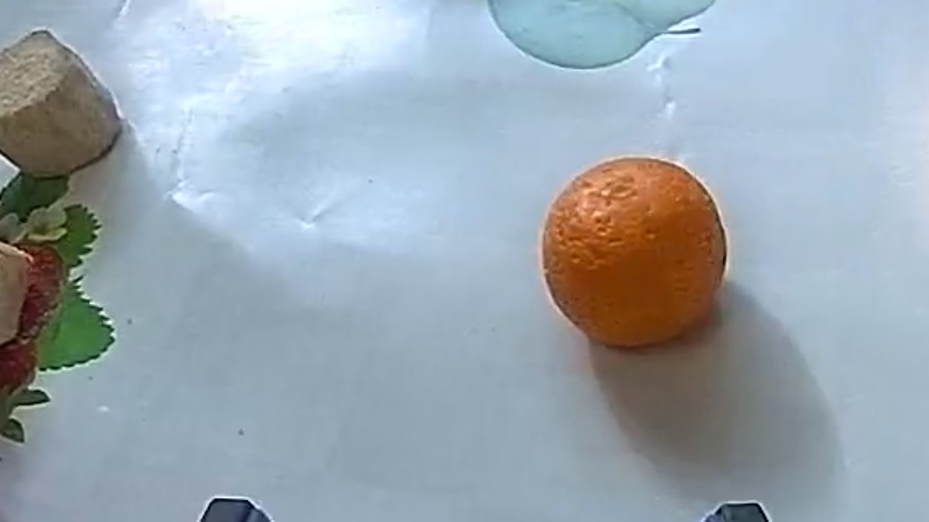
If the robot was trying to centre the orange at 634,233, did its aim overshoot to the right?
No.

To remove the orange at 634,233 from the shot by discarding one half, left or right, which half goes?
Right.

